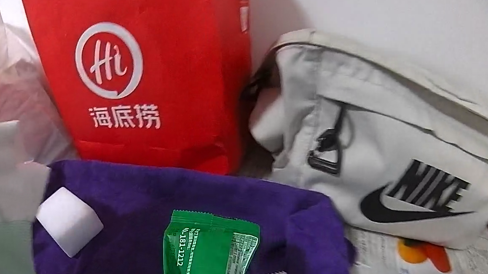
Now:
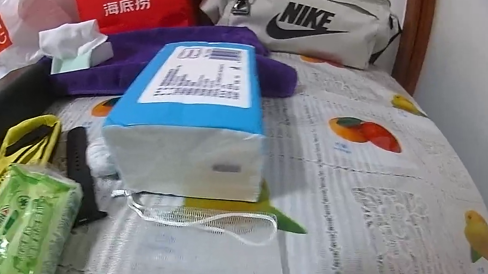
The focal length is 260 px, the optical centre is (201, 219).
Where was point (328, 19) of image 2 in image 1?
[458, 195]
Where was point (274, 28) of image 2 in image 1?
[374, 205]
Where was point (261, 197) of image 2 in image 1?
out of view
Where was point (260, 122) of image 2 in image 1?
out of view
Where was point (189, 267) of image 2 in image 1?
out of view
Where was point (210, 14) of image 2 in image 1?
[267, 144]
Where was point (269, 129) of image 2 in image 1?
out of view
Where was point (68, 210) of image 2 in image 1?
out of view
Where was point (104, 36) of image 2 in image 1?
[79, 210]
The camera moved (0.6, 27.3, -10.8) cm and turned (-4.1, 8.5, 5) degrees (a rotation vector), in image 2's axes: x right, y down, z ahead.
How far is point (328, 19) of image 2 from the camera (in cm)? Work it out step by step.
Match in image 1: (458, 195)
Lens distortion: too large to triangulate
Estimated depth ≈ 29.2 cm
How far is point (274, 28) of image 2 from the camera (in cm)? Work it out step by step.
Match in image 1: (374, 205)
Lens distortion: too large to triangulate
Estimated depth ≈ 33.0 cm
